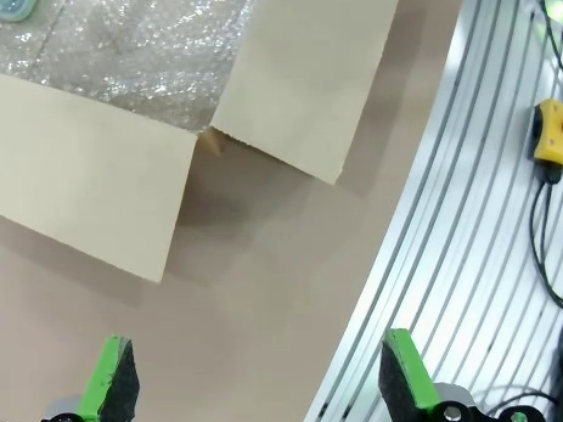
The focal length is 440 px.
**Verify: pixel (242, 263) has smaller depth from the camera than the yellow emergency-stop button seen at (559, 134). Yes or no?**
Yes

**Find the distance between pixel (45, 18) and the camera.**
0.385 m

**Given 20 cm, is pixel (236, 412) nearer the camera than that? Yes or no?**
No

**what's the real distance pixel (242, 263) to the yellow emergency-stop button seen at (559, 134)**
0.442 m

